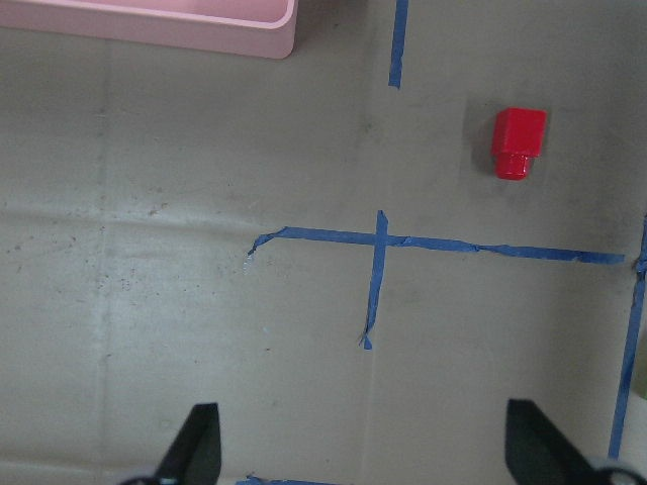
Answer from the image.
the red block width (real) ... 1.5 in
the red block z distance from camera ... 15.0 in
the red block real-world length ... 2.3 in
